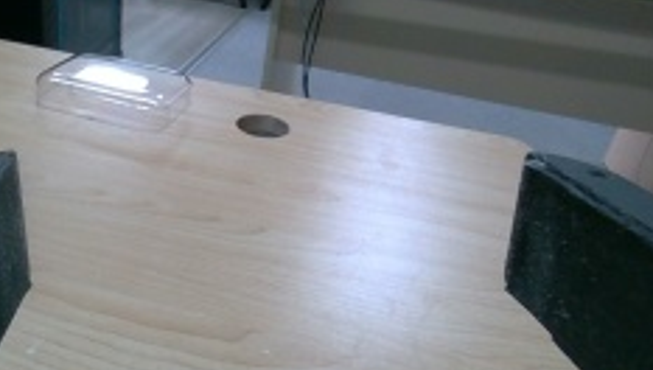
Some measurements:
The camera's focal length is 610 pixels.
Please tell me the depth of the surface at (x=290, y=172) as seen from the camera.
about 47.4 cm
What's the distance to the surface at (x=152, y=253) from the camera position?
about 35.9 cm
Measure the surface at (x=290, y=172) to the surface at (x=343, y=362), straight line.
about 19.3 cm
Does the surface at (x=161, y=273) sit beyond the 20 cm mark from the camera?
yes
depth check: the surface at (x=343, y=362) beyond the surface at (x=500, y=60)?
no
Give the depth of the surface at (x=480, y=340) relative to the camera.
about 34.6 cm
